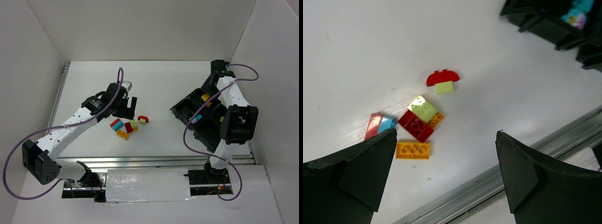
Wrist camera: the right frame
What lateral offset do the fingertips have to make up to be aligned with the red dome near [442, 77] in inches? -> left: 0.5
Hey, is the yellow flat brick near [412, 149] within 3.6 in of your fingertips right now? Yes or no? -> no
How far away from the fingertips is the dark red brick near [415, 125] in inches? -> 7.5
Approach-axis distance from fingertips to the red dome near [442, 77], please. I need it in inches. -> 7.1
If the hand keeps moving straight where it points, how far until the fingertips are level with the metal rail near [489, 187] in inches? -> 1.9
